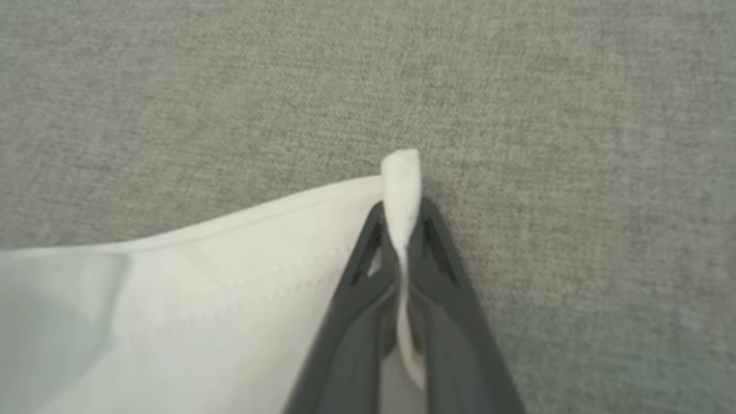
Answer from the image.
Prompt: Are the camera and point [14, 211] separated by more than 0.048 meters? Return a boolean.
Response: true

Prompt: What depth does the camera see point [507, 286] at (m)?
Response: 0.089

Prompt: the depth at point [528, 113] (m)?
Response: 0.101

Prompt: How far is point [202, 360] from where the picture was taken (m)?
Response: 0.097

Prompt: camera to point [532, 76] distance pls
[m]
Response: 0.104

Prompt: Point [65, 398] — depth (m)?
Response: 0.100

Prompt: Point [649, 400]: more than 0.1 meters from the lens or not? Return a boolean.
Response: false

